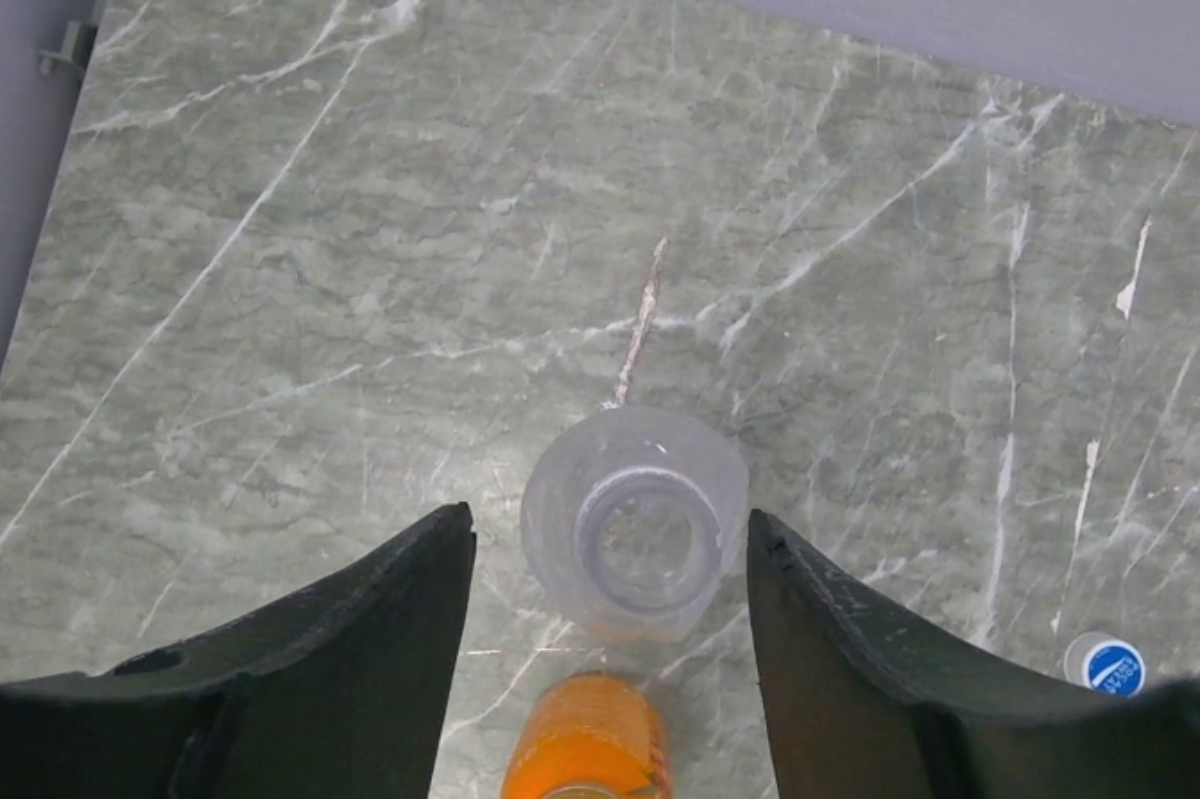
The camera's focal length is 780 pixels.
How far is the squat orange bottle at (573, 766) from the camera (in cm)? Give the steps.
Physical size ≈ 5.8 cm
Endpoints: (509, 766), (667, 766)
Apparent size = 667 - 509 = 158 px
Depth = focal length * physical size / apparent size = 780 * 5.8 / 158 = 28.6 cm
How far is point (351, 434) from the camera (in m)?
0.36
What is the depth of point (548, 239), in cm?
36.1
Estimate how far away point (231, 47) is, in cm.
36.1
